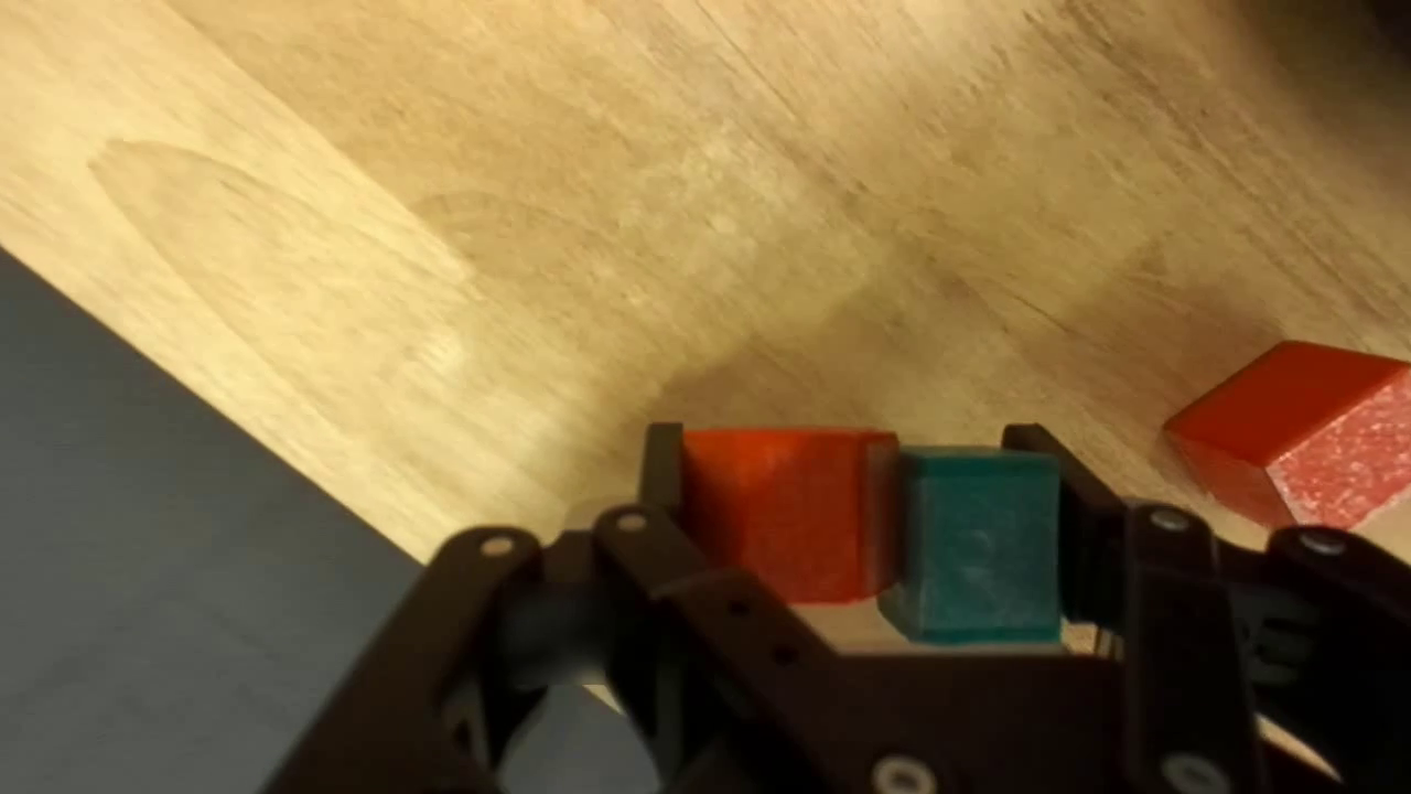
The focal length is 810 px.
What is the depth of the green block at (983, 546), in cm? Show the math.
True size ≈ 2.7 cm
Opposite edges: (901, 546), (1058, 546)
Apparent size = 1058 − 901 = 157 px
Depth = focal length × true size / apparent size = 810 × 2.7 / 157 = 13.9 cm
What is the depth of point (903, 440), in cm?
20.9
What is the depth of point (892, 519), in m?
0.151
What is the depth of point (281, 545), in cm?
22.1
